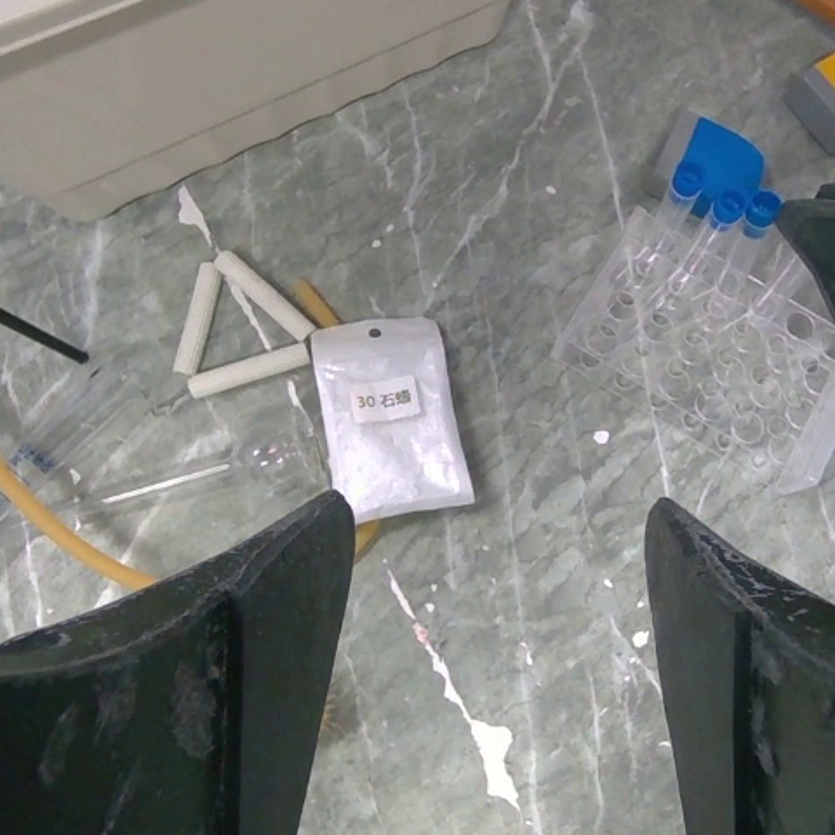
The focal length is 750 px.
**Put a dot at the midpoint of the white packet at pixel [399, 468] and the tan rubber tube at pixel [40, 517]: is the white packet at pixel [399, 468] to the dot's left or right?**
right

**Compared with the white packet at pixel [399, 468], which side edge of the frame is the tan rubber tube farther from, right or left?**
right

